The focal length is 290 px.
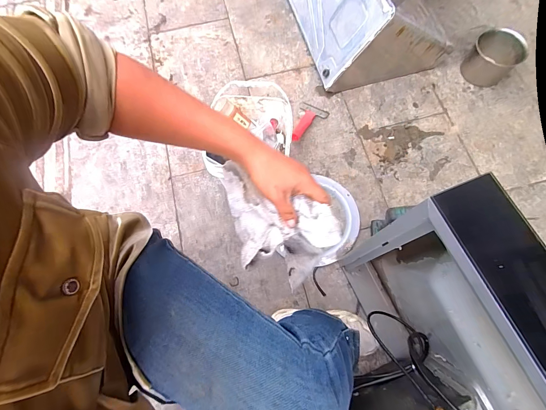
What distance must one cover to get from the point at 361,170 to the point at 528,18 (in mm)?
1007

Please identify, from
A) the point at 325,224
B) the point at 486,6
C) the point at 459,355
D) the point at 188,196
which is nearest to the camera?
the point at 325,224

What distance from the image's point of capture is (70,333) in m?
0.18

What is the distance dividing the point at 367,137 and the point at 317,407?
805 millimetres

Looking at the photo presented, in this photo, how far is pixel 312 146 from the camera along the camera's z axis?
90.1 centimetres

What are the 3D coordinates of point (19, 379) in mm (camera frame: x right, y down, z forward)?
(-134, 92, 151)

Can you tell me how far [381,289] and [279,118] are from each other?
0.53m

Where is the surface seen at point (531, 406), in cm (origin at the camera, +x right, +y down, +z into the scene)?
(31.6, 24.5, 34.8)

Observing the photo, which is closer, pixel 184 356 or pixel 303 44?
pixel 184 356

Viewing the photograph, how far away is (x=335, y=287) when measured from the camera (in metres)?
0.77

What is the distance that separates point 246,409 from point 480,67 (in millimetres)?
1212

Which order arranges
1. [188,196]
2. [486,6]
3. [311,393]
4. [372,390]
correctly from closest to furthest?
[311,393]
[372,390]
[188,196]
[486,6]

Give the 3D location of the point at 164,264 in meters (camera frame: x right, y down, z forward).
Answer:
(-0.139, 0.075, 0.363)

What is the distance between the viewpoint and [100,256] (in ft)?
0.65

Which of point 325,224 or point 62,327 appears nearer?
point 62,327

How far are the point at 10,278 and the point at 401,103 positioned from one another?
1058 millimetres

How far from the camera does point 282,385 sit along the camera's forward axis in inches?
10.76

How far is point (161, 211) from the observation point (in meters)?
0.83

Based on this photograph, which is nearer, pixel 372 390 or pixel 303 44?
pixel 372 390

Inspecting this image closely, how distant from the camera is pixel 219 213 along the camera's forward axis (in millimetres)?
825

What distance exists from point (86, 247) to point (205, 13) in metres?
1.16

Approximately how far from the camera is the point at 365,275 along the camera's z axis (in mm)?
764

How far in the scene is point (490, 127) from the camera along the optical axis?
37.29 inches
